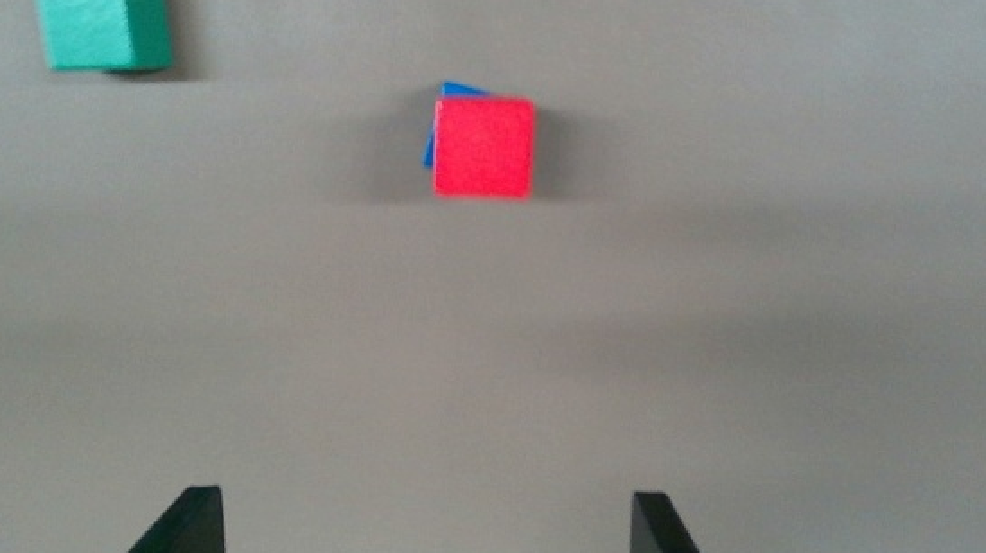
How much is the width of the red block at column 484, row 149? 4.8 centimeters.
